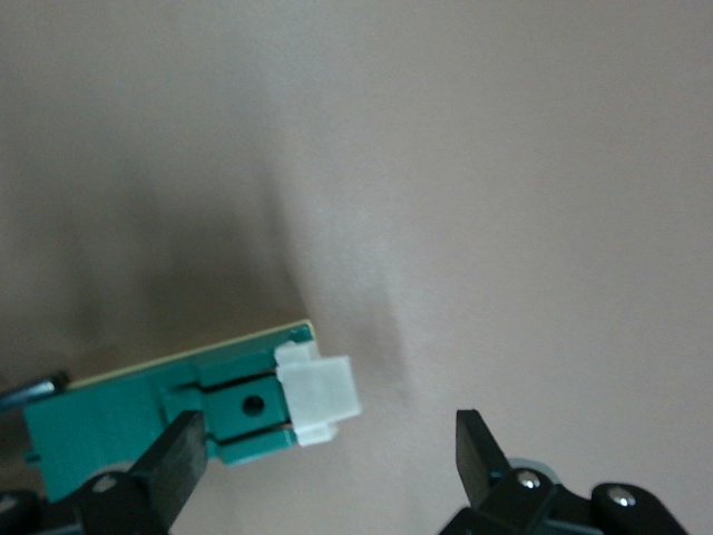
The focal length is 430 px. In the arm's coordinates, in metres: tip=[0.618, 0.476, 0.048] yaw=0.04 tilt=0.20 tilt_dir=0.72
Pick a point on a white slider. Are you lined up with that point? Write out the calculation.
White slider: at (318, 399)
Where the gripper would land: (331, 426)
Gap right in the picture: about -0.005 m
Gap up in the picture: about 0.011 m
Picture right, in the arm's axes = (cos(yaw), sin(yaw)) = (cos(0.04), sin(0.04)) = (0.999, 0.040)
Picture up, in the arm's axes = (-sin(yaw), cos(yaw)) = (-0.040, 0.999)
Move = gap right * picture right + gap up * picture up = -0.005 * (0.999, 0.040) + 0.011 * (-0.040, 0.999) = (-0.005, 0.011) m
New position = tip + move = (0.618, 0.476) + (-0.005, 0.011) = (0.613, 0.487) m
Length of the move = sqrt((-0.005)^2 + 0.011^2) = 0.012 m
Lined up (within 0.02 m)? 0.012 < 0.02, so yes
